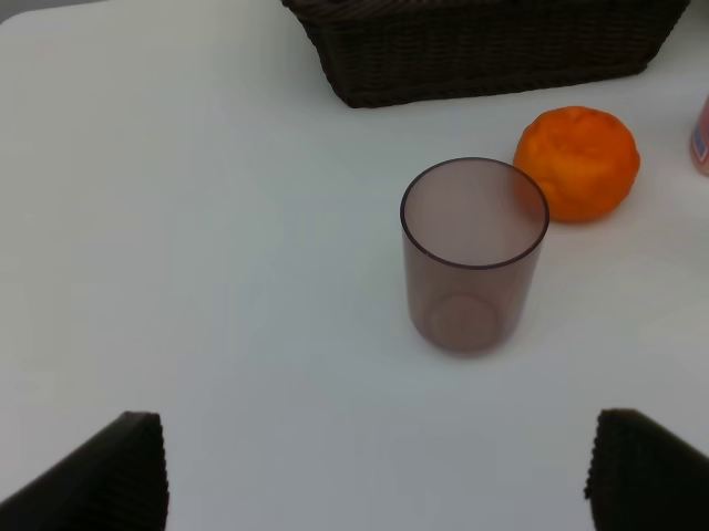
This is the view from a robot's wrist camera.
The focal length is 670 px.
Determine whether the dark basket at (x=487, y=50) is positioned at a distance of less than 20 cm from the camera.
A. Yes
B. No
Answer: B
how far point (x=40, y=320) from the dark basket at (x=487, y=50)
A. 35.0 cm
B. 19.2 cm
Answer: A
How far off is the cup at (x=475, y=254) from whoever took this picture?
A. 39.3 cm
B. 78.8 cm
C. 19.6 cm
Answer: A
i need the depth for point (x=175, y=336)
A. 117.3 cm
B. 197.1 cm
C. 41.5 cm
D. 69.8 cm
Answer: C
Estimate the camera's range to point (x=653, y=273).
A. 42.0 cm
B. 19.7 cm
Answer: A
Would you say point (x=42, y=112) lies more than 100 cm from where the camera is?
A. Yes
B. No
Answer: B
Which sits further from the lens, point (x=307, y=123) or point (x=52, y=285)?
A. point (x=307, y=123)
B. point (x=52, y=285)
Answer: A
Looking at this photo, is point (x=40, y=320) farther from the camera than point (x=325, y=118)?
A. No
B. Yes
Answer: A
